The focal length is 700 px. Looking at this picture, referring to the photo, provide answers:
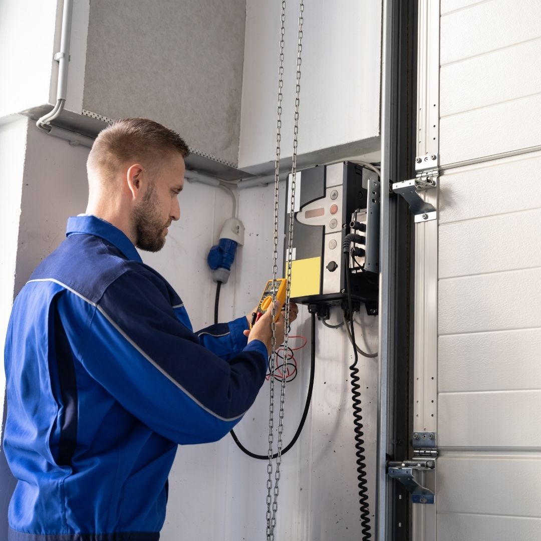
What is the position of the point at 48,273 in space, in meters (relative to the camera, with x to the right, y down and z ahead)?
(-0.58, 0.01, 1.84)

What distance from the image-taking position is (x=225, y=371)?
5.90 ft

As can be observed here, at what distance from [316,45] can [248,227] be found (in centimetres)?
83

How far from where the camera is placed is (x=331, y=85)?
2.82 meters

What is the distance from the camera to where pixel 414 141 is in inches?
98.0

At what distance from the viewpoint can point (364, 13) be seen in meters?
2.76

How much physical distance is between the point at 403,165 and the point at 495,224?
0.44 meters

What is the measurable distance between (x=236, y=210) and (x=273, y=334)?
1.18m

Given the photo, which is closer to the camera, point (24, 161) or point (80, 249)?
point (80, 249)

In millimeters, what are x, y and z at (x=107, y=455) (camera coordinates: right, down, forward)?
(-394, 447, 1706)

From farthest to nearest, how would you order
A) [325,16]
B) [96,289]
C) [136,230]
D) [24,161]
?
[325,16]
[24,161]
[136,230]
[96,289]

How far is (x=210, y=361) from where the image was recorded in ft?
5.82

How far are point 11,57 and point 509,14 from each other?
1736 millimetres

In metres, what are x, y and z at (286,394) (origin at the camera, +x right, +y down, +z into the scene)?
(0.06, 0.50, 2.83)

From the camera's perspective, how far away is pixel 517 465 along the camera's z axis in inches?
79.4

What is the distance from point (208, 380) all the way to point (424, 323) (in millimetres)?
851

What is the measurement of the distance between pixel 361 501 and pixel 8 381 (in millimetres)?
1248

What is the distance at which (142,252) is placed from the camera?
2844 mm

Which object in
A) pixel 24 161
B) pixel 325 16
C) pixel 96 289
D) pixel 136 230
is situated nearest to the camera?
pixel 96 289

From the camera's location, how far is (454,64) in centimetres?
238

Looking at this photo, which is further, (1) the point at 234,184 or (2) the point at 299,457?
(1) the point at 234,184

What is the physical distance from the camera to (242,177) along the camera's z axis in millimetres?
3193

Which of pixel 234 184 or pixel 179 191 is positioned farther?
pixel 234 184
